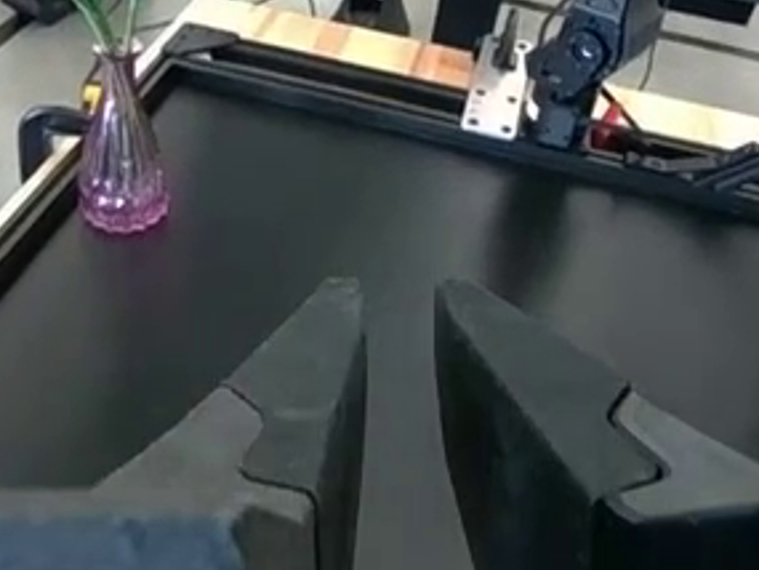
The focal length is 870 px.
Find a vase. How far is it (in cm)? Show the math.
Position in the image: (123, 190)
Edges: (83, 141), (155, 141)
Size in the image = 155 - 83 = 72 px
Real size ≈ 5.2 cm
Distance = focal length · real size / size in the image = 870 · 5.2 / 72 = 62.8 cm
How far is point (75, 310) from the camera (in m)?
0.589
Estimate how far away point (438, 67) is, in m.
0.898
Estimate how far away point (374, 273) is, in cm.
64.7
